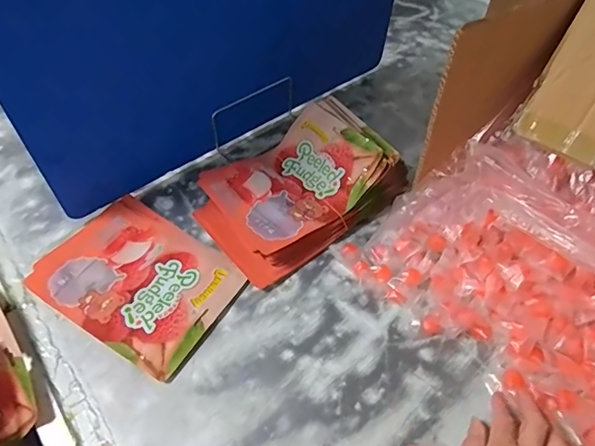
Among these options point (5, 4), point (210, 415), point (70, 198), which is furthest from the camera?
point (70, 198)

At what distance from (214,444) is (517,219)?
356mm

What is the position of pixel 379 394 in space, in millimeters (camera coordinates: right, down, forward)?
(84, 177, 463)

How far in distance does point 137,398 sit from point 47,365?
0.367 ft

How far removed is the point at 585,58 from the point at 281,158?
374 mm

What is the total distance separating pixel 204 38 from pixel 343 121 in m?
0.23

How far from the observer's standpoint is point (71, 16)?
448 millimetres

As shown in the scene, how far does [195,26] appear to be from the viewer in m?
0.61

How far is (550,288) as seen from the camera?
474 millimetres

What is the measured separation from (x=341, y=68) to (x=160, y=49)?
1.141ft

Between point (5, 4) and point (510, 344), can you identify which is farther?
point (510, 344)

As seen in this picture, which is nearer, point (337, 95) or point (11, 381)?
point (11, 381)

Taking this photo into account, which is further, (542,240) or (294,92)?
(294,92)

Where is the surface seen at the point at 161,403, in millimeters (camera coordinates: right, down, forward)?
(-139, 183, 457)

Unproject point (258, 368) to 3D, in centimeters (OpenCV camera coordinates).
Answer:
(-4.1, 15.6, 48.1)

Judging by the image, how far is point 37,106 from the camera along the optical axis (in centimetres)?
48.8

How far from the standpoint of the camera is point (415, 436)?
43.9 cm

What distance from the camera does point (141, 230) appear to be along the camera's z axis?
1.965 ft

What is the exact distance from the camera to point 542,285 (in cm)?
47.7

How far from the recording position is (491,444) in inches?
15.56

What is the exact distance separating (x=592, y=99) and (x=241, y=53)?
0.47 m

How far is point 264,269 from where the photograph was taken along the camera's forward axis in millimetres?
533

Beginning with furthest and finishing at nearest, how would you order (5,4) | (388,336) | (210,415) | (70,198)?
(70,198) > (388,336) > (210,415) > (5,4)
